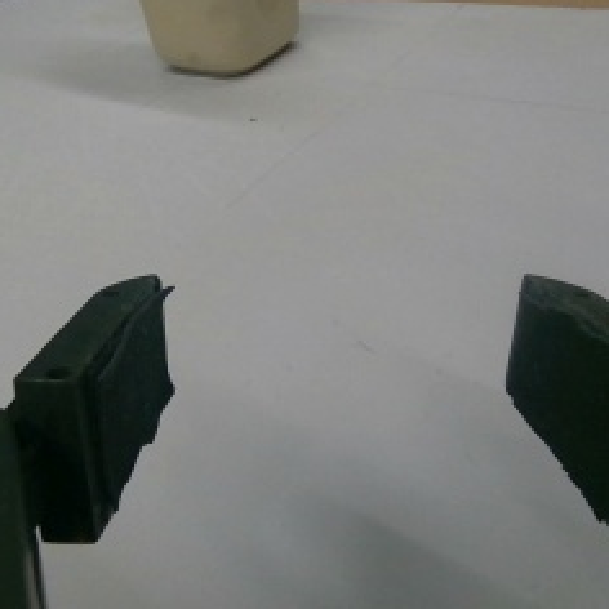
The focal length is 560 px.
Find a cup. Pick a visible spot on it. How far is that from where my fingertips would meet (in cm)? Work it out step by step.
Where the fingertips would meet: at (337, 331), depth ≈ 11.2 cm
Cup: at (218, 29), depth ≈ 32.4 cm
Ahead = object depth - fingertip depth = 32.4 - 11.2 = 21.2 cm
Right of the fingertips ≈ -5.2 cm
Down from the fingertips ≈ -16.3 cm
Straight-line distance = sqrt(ahead^2 + right^2 + down^2) = sqrt(21.2^2 + (-5.2)^2 + (-16.3)^2) = 27.2 cm
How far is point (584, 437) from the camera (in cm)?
8.0
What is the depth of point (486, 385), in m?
0.155
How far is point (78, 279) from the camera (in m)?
0.215
